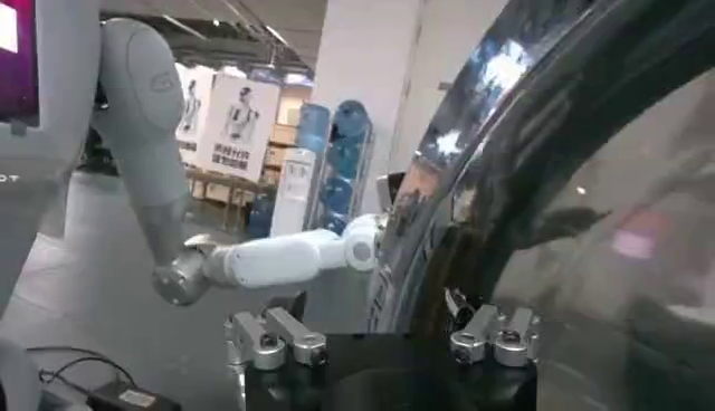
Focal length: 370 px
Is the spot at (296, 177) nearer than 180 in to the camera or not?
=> yes
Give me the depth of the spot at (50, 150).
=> approx. 31.0 cm
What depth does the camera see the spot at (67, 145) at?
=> approx. 32.8 cm
